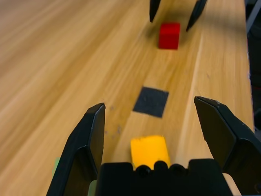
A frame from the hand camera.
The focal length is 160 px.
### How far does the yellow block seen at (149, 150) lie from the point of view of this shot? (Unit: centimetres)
Approximately 18 cm.

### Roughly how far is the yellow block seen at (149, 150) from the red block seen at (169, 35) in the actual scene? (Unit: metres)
About 0.24 m apart.

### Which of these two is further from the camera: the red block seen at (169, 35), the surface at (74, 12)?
The surface at (74, 12) is farther.

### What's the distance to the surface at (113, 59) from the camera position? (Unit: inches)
Close to 14 in.

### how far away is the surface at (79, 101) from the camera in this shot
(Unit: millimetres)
Its depth is about 284 mm.

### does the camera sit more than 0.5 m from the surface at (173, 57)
no

